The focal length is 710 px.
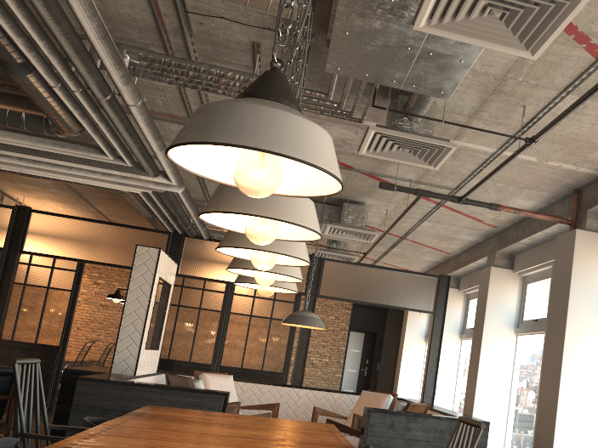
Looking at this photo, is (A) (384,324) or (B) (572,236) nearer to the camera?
(B) (572,236)

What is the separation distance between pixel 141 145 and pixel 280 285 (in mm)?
2761

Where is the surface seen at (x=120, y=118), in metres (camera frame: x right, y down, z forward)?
(-1.22, -0.74, 5.60)

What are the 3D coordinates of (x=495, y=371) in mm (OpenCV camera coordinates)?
(2445, 1868, 8582)

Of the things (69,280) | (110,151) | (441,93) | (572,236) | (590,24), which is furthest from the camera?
(69,280)

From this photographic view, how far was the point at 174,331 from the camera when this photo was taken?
38.0 feet

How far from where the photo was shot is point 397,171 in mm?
6282

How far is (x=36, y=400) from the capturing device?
12.5 feet

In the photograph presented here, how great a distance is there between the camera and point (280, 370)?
11.5 m

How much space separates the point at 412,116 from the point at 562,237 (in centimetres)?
248

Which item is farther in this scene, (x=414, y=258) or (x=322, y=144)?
(x=414, y=258)

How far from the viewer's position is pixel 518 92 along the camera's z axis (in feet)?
14.9

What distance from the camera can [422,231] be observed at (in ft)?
31.4

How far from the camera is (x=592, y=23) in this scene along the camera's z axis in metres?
3.52

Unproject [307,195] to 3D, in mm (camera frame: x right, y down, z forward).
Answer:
(24, -64, 1698)

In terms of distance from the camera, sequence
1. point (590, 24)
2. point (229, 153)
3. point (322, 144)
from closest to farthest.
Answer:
point (322, 144) < point (229, 153) < point (590, 24)

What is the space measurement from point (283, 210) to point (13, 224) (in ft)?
30.9

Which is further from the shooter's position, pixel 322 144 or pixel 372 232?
pixel 372 232

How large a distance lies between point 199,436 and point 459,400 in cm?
841

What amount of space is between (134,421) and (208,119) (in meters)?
2.61

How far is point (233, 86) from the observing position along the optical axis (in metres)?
4.92

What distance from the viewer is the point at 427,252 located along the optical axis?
36.3 ft

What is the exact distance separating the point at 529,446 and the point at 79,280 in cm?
721
